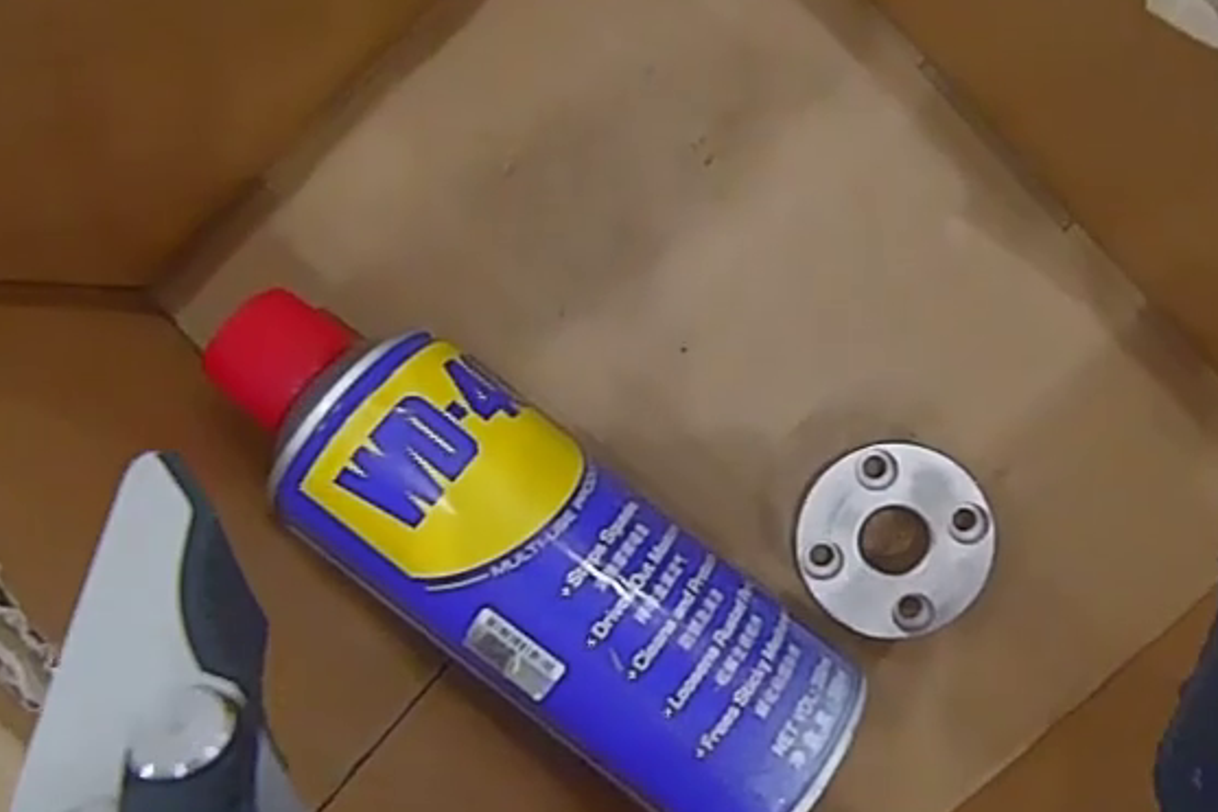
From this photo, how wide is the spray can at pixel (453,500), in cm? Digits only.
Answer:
6.0
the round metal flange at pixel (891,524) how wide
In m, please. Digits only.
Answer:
0.056
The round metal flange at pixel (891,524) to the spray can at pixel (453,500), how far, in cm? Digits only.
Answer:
12.5
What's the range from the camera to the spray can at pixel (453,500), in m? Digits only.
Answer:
0.255
